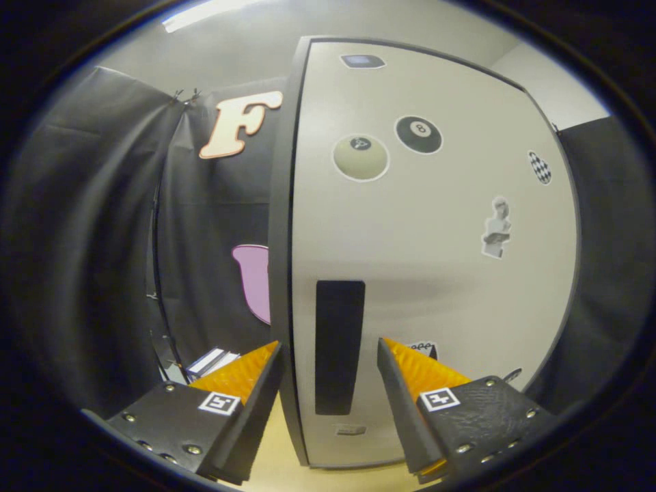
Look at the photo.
Nearer to camera: pixel (320, 219), or pixel (194, 216)? Reply in plain English.

It looks like pixel (320, 219) is nearer.

Nearer to camera: pixel (489, 193), or pixel (154, 275)? Reply in plain English.

It looks like pixel (489, 193) is nearer.

Nearer to camera: pixel (173, 227), or pixel (429, 141)? Reply in plain English.

It looks like pixel (429, 141) is nearer.

